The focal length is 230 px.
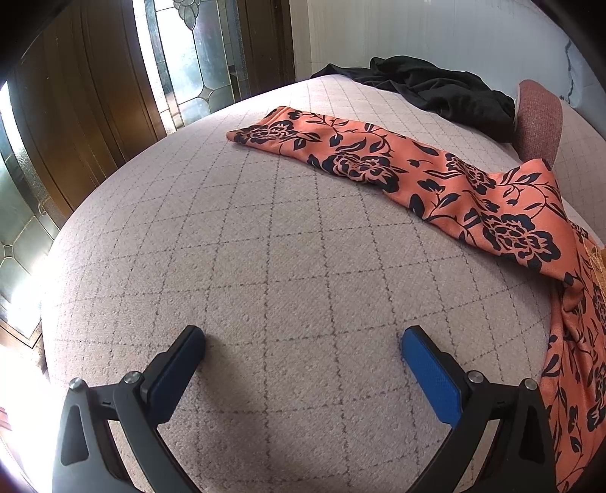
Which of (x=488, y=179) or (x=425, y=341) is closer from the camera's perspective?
(x=425, y=341)

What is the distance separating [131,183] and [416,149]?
1.094 feet

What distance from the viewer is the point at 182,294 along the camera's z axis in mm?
126

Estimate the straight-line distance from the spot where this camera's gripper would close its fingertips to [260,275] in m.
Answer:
0.04

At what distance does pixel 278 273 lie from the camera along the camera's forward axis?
132 mm

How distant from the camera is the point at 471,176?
17.7 centimetres

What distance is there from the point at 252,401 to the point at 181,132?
39.5cm

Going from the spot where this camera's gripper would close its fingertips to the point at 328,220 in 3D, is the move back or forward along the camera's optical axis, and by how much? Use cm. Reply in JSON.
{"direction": "forward", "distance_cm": 2.6}

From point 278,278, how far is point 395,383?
0.08 meters

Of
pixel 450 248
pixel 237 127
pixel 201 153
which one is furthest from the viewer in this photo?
pixel 237 127

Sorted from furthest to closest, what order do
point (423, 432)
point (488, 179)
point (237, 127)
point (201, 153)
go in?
point (237, 127), point (201, 153), point (488, 179), point (423, 432)

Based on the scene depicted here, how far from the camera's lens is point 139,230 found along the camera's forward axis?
0.536 feet

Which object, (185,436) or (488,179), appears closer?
(185,436)

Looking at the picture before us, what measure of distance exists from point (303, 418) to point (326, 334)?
0.139 ft

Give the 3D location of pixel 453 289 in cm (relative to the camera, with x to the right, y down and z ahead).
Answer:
(9.2, 1.9, 12.0)

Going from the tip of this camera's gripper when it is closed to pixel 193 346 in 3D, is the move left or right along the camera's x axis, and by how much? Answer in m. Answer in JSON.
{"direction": "left", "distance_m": 0.051}

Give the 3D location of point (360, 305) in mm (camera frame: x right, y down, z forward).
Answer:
(30, 25, 117)

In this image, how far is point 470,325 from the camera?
10.5 cm

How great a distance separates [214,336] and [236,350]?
1.5cm

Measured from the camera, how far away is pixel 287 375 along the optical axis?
3.83 inches

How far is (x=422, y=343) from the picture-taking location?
8.5 centimetres

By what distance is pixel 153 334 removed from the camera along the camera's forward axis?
0.359 ft

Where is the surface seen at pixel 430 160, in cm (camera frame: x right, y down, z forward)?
(12.5, -9.6, 18.9)

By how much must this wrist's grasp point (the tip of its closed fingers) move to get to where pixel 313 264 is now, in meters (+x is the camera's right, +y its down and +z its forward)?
(0.006, -0.031, 0.004)

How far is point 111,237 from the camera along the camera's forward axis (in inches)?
6.42

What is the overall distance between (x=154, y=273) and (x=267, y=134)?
0.20m

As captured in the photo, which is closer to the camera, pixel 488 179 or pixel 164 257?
pixel 164 257
